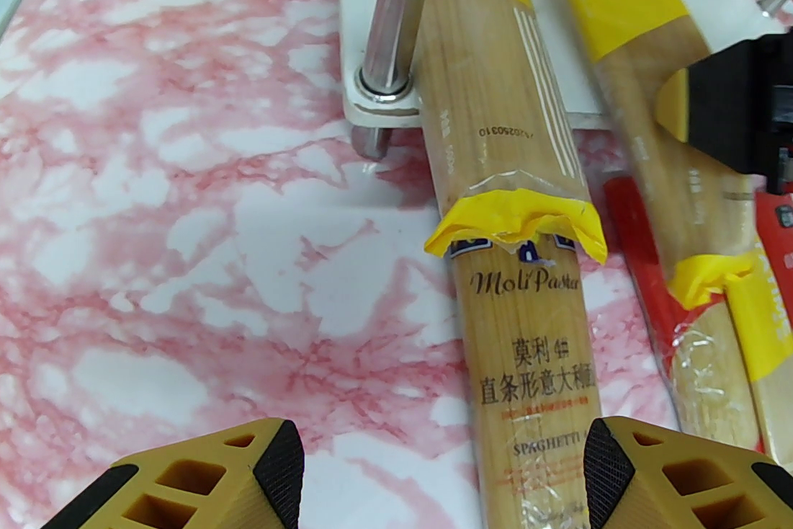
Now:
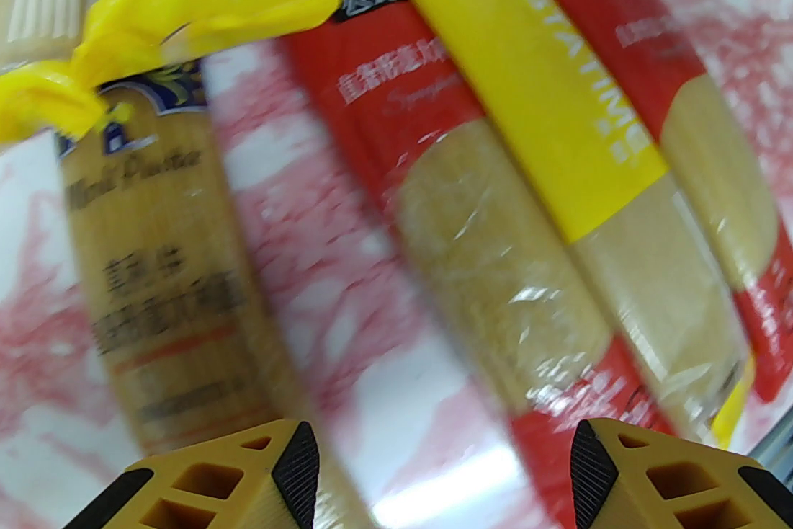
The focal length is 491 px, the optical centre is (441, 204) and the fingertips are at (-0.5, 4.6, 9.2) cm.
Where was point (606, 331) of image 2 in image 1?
[758, 434]
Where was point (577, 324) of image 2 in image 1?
[747, 427]
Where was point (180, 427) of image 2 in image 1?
[546, 459]
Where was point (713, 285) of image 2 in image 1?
out of view
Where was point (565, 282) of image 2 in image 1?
[746, 403]
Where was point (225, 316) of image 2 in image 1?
[586, 390]
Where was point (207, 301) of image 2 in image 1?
[579, 379]
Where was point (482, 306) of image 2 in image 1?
[709, 408]
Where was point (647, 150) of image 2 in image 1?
[789, 336]
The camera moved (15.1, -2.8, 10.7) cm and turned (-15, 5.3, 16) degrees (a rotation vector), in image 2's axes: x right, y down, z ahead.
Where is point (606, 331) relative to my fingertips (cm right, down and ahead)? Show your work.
Same point in image 1: (758, 434)
Lens distortion: too large to triangulate
Depth: about 18.7 cm
Right of the camera: about 6.8 cm
Down from the camera: about 5.2 cm
Offset = (right, down, depth) - fingertips = (6.8, 5.2, 18.7) - (-0.5, 4.6, 9.2) = (7.3, 0.6, 9.5) cm
Between the fingers? no
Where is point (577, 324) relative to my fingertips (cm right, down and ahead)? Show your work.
Same point in image 1: (747, 427)
Lens distortion: too large to triangulate
Depth: about 18.4 cm
Right of the camera: about 5.4 cm
Down from the camera: about 4.7 cm
Offset = (right, down, depth) - fingertips = (5.4, 4.7, 18.4) - (-0.5, 4.6, 9.2) = (5.9, 0.1, 9.2) cm
Between the fingers? no
